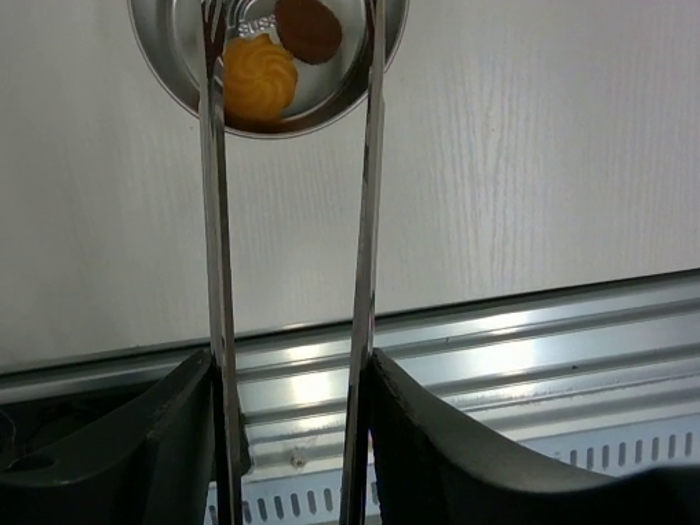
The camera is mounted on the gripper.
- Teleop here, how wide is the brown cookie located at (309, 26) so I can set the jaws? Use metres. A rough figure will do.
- ~0.04 metres
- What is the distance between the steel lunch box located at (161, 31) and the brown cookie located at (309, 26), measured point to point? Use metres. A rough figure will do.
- ~0.07 metres
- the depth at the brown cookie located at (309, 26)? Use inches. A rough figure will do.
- ~10 inches
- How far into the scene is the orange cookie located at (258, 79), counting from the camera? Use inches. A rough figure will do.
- ~10 inches
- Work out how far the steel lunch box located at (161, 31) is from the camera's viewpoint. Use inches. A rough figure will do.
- ~11 inches
